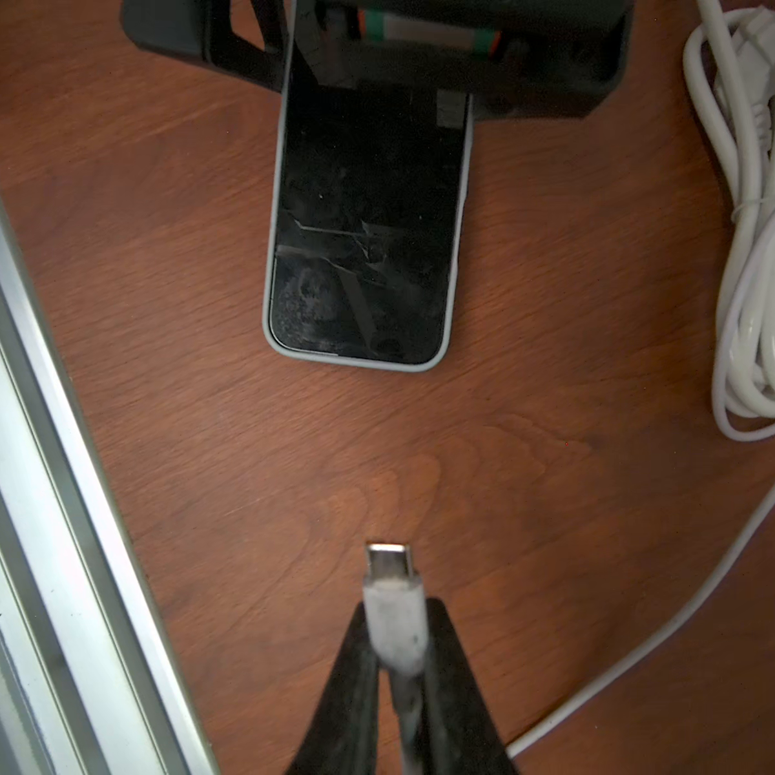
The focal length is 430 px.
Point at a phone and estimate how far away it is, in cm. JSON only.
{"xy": [374, 146], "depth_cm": 17.1}
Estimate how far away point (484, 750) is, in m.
0.058
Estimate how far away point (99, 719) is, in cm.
18.3
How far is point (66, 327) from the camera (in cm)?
18.7
